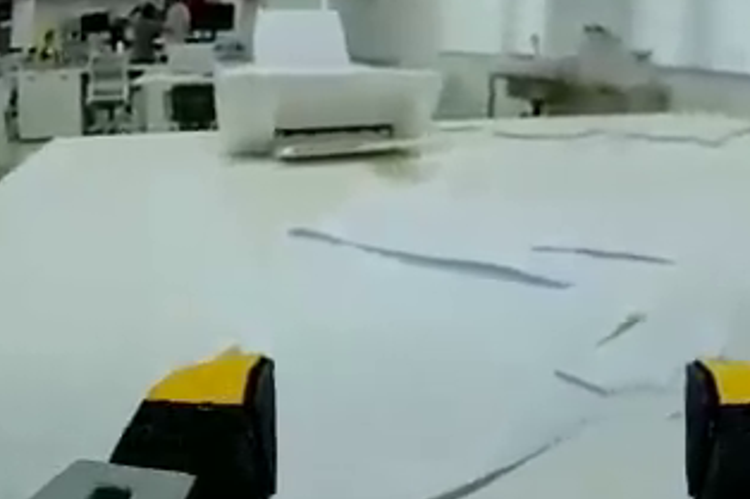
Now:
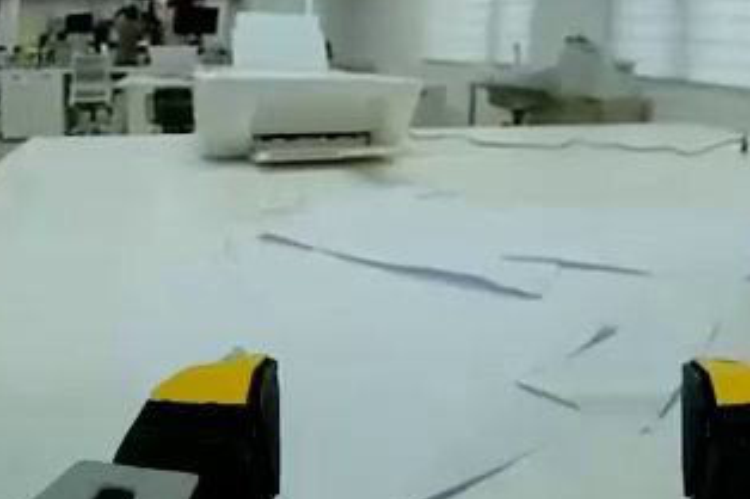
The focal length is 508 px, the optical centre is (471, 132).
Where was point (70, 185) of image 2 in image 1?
[93, 183]
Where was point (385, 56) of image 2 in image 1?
[403, 48]
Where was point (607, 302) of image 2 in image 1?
[636, 290]
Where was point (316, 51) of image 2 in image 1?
[337, 46]
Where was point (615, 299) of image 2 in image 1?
[643, 287]
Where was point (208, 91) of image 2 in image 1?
[230, 89]
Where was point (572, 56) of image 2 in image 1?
[589, 46]
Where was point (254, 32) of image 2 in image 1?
[275, 29]
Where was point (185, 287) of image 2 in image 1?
[213, 283]
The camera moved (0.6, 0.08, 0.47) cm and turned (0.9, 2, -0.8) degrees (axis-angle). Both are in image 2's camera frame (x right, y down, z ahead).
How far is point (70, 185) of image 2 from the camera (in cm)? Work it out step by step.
Same point in image 1: (93, 183)
Lens distortion: too large to triangulate
Estimated depth: about 54.0 cm
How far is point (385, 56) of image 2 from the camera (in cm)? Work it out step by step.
Same point in image 1: (403, 48)
Lens distortion: small
Corrected for the turn = (403, 48) rotated by (-0.9, -2, 0.8) degrees = (386, 55)
Disparity in x = 386 - 385 = 1 px, too small to triangulate
Estimated depth: about 525.1 cm
